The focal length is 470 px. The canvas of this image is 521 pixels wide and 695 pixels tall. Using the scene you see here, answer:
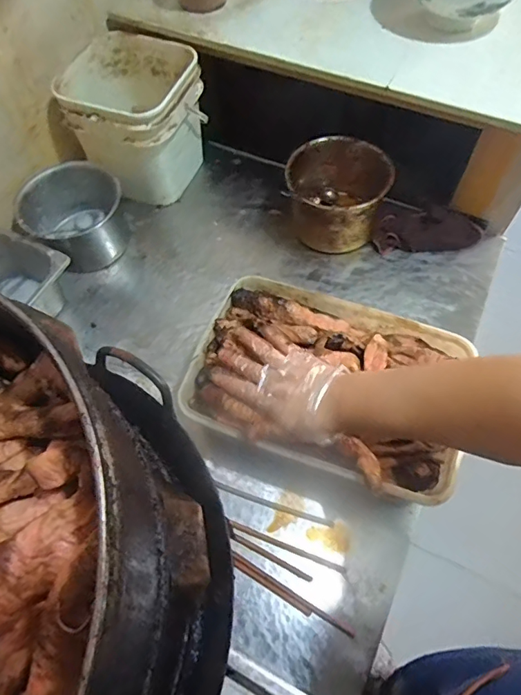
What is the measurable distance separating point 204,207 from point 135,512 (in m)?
0.717

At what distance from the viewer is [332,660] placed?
21.79 inches

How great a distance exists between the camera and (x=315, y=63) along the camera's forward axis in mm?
744

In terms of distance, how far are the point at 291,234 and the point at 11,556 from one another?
0.701 meters

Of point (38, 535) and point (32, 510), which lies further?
point (32, 510)

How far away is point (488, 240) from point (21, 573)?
0.848 metres

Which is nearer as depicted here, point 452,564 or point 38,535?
point 38,535

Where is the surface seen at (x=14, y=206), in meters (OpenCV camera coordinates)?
(-0.399, -0.229, 0.762)

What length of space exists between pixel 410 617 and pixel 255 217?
107.4cm

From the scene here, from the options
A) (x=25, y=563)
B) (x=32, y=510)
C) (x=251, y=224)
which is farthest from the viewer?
(x=251, y=224)

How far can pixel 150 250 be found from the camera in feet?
2.793

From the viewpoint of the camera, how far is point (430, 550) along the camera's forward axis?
125.9 centimetres

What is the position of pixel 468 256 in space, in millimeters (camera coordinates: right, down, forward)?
(364, -159, 824)

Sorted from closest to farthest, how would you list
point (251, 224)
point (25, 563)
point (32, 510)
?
point (25, 563) → point (32, 510) → point (251, 224)

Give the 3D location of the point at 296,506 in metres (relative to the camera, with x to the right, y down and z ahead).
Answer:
(0.048, 0.214, 0.636)

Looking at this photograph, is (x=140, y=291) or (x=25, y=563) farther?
(x=140, y=291)

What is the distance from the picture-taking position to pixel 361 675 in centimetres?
54.7

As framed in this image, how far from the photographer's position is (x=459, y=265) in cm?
81.9

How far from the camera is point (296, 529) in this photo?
62.4 cm

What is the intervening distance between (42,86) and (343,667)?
94.5cm

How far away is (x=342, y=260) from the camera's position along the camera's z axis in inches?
32.46

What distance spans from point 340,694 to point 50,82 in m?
0.970

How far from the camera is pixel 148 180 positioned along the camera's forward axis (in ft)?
2.754
